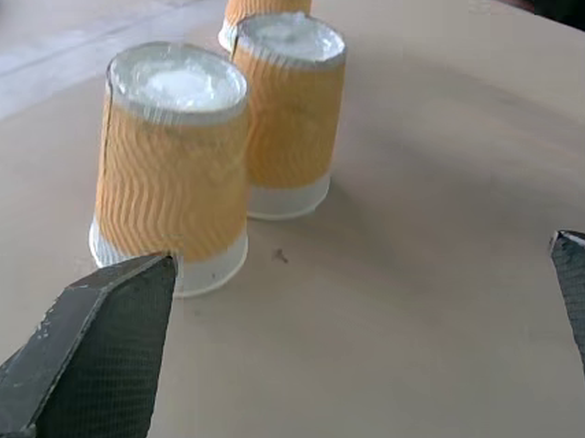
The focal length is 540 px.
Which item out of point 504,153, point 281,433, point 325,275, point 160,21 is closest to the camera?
point 281,433

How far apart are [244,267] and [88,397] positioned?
18.2cm

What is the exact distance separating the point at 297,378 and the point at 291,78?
127mm

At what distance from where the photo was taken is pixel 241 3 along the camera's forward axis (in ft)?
1.276

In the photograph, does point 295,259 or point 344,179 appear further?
point 344,179

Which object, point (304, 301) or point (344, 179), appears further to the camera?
point (344, 179)

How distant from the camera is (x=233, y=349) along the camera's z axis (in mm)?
211

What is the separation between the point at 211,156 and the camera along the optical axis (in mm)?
199

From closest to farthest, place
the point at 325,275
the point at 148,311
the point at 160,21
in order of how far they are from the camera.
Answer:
the point at 148,311
the point at 325,275
the point at 160,21

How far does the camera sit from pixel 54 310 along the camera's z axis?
2.81 inches

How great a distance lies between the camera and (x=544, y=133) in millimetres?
415

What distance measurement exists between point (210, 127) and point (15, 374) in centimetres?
13.9

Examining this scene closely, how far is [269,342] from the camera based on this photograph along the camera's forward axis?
0.712 ft

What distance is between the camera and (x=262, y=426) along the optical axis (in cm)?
18.8

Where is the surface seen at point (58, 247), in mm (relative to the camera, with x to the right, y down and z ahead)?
(-99, 12, 233)

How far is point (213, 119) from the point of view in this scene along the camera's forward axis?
0.626 ft

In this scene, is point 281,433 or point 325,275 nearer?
point 281,433

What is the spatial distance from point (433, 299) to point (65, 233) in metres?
0.169

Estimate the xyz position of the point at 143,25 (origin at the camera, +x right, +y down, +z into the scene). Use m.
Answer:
(-0.113, -0.147, 0.419)

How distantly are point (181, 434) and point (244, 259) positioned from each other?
0.090 meters

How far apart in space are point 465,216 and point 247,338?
15.6 centimetres

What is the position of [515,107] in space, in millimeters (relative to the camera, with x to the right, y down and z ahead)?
(184, -92, 442)

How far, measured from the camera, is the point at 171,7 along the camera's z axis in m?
0.454
